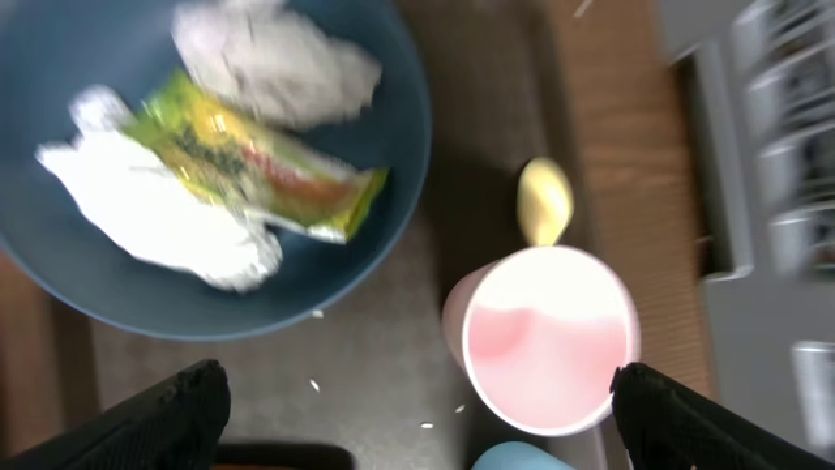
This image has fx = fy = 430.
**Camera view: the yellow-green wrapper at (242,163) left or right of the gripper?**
Left

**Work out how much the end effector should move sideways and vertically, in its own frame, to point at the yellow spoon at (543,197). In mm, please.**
76 millimetres to the right, 23 millimetres down

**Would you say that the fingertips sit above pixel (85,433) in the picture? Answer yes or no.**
Yes

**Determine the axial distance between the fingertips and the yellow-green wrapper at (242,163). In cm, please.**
14.5 centimetres

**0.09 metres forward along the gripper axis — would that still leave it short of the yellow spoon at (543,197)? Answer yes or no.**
Yes

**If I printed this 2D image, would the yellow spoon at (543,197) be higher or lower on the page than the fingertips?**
Higher

